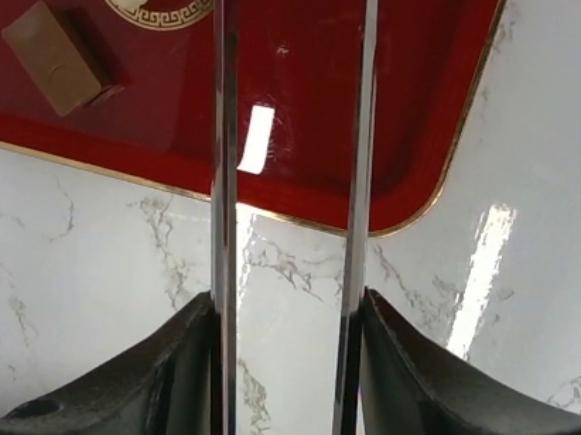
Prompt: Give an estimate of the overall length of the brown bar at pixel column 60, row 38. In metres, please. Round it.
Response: 0.04

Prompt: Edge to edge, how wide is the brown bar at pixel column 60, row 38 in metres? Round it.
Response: 0.02

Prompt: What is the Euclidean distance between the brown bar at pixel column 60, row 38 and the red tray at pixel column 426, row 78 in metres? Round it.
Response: 0.13

